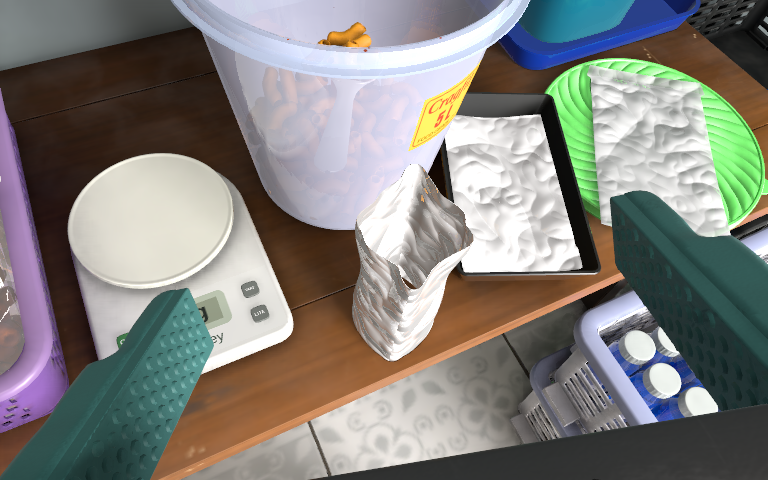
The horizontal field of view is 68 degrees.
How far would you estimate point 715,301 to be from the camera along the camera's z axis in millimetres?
96

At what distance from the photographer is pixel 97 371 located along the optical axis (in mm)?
124

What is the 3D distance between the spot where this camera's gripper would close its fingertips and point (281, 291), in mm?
308

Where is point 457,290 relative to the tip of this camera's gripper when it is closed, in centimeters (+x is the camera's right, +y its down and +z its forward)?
(5.8, 3.3, 33.0)

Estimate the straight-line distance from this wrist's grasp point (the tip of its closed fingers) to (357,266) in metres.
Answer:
0.335

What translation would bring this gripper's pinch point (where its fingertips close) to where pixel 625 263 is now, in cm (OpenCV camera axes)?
(5.5, -0.4, -1.4)

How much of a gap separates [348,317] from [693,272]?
1.217 ft

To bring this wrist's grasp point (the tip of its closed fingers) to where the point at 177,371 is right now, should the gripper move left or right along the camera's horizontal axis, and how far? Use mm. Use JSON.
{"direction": "left", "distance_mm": 54}

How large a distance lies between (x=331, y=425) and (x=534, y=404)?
0.945 feet

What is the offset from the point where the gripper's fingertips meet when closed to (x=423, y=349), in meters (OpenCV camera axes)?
(0.027, 0.077, 0.301)

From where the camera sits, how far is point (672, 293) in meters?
0.110

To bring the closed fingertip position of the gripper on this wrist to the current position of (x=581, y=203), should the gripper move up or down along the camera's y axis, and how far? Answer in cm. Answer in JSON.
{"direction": "up", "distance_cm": 4.1}

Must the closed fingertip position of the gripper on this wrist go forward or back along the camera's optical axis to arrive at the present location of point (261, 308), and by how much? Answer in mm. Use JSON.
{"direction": "forward", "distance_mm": 281}

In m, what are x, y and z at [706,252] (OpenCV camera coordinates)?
(0.061, 0.002, 0.108)

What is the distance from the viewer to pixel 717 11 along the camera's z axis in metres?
1.022

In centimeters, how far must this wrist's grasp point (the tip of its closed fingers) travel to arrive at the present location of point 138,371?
6.6

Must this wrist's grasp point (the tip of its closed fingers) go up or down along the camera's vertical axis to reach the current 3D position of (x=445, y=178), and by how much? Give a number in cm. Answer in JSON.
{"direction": "up", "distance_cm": 6.2}

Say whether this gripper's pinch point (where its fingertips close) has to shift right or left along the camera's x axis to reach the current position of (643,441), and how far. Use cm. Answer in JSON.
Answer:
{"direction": "right", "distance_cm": 2.3}

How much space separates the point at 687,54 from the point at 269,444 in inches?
28.72

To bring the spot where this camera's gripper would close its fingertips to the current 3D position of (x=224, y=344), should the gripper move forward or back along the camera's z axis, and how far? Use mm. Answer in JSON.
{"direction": "forward", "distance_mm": 267}
